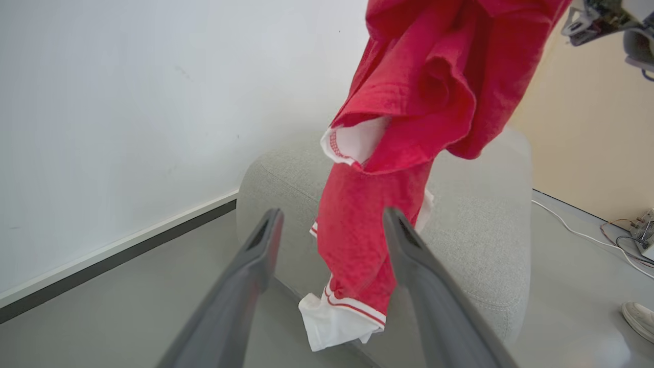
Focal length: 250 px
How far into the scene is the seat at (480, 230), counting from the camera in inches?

16.1in.

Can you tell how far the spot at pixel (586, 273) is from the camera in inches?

38.2in.

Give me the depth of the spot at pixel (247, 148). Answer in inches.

30.7in.

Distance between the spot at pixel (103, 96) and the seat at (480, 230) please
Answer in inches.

28.1in.

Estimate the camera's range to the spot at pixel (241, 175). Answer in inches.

32.2in.

